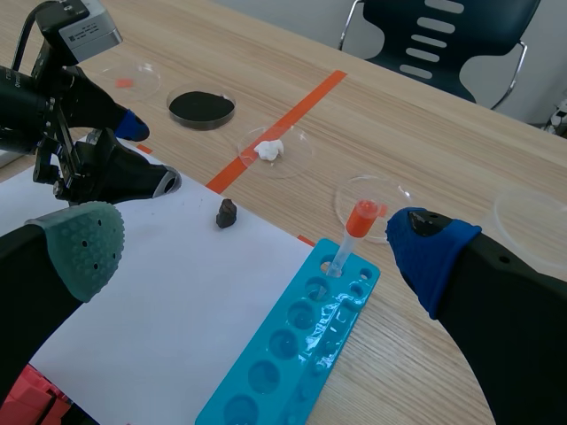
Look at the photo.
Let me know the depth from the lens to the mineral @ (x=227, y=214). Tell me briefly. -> Depth: 0.337 m.
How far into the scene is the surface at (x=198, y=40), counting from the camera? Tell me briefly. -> Maybe 0.573 m.
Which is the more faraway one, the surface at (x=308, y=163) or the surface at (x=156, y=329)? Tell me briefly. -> The surface at (x=308, y=163) is the more distant one.
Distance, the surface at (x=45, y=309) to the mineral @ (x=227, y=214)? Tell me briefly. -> About 0.255 m apart.
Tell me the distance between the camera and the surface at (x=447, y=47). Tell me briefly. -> Looks like 1.031 m.
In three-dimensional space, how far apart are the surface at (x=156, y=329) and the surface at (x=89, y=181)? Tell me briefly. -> About 0.129 m apart.
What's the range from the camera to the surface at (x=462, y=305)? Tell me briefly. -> Depth: 0.086 m.
